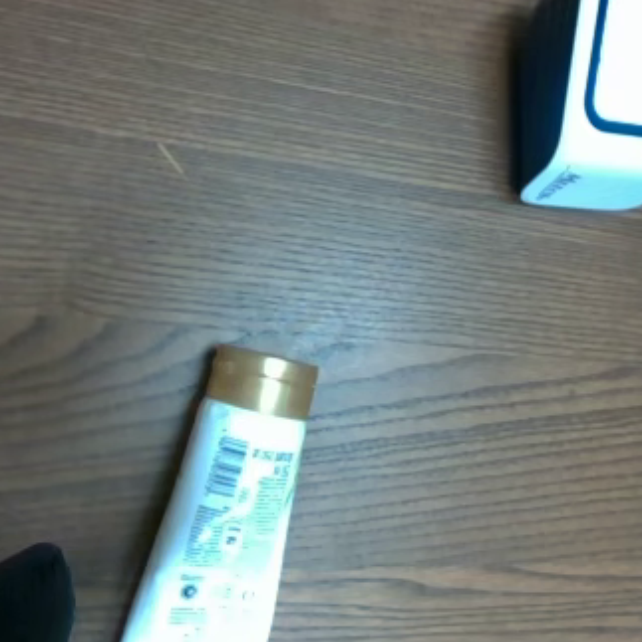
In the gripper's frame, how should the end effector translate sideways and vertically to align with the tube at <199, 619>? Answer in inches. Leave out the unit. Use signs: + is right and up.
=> -4, -6
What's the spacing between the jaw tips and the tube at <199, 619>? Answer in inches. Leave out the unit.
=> 9
